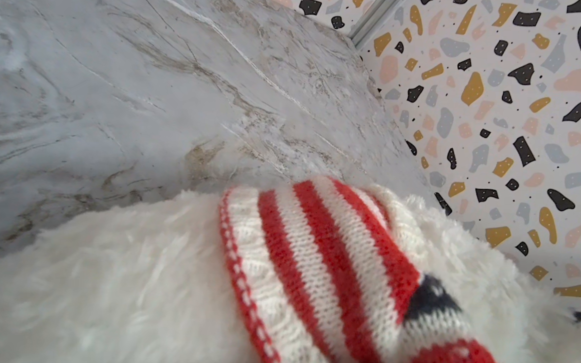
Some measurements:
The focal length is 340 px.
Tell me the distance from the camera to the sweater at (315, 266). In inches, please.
3.8 in
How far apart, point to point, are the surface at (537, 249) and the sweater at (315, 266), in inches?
28.3 in
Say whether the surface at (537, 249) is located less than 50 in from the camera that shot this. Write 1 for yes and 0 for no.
1
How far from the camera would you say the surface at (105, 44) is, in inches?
14.1 in
